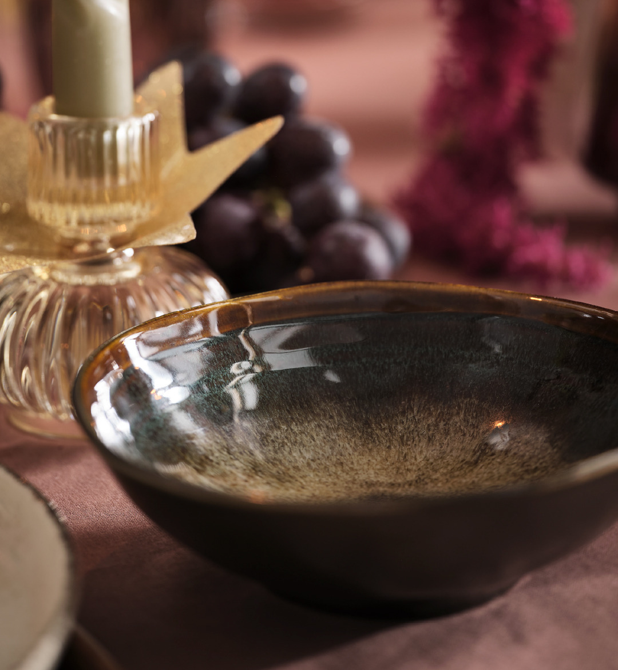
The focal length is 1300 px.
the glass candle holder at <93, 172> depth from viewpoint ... 329 mm
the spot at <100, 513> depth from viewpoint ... 298 mm
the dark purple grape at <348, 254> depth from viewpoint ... 409 mm
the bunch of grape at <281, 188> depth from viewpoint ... 454 mm
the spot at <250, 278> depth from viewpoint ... 437 mm
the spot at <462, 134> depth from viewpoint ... 495 mm
